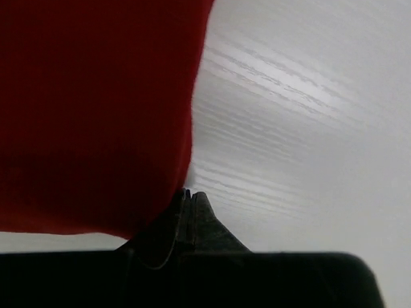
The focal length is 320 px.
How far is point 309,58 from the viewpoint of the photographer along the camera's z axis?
0.465 feet

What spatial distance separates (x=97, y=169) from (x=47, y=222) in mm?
33

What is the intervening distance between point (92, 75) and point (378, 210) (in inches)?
7.22

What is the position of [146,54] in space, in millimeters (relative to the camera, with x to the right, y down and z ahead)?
(-23, -39, 123)

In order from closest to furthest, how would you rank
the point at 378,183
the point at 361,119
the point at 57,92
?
the point at 57,92
the point at 361,119
the point at 378,183

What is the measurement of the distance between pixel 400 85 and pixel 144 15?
130mm

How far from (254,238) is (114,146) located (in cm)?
9.8

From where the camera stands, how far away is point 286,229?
18.5 centimetres

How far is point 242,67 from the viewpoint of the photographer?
0.136 m

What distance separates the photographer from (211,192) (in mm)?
160

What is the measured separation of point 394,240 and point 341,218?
57 mm

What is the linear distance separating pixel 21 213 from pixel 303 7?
0.148m

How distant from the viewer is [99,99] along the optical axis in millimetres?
126

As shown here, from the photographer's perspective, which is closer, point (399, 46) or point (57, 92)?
point (57, 92)

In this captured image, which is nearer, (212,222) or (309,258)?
(309,258)

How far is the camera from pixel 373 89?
15.7cm

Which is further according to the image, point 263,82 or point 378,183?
point 378,183

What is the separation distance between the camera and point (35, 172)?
0.425ft

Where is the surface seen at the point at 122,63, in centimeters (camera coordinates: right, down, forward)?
(-3.2, -3.5, 12.2)

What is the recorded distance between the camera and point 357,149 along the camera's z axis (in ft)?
0.561

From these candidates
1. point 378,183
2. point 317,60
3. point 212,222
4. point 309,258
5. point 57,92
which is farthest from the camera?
point 378,183

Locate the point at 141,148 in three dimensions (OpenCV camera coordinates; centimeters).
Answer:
(-2.7, -0.2, 13.6)

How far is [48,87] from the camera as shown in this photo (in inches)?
4.72
